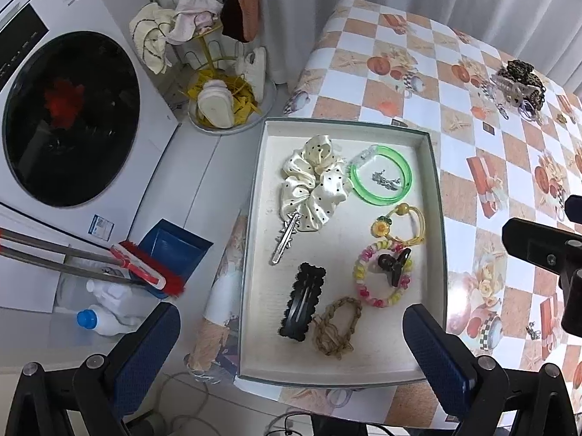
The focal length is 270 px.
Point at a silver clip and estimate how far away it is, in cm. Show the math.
Position in the image: (289, 230)
Opposite edges: (273, 265), (297, 210)
Apparent span = √((297 - 273)² + (265 - 210)²) = 60 px
True span ≈ 6.3 cm
Distance from the camera = focal length · true span / apparent span = 270 · 6.3 / 60 = 28.4 cm
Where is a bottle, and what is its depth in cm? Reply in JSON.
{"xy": [125, 300], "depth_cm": 66.4}
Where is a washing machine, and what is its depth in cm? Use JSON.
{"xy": [74, 128], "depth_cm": 49.9}
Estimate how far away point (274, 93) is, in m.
1.021
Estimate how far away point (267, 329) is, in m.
0.270
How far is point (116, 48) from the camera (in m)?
0.519
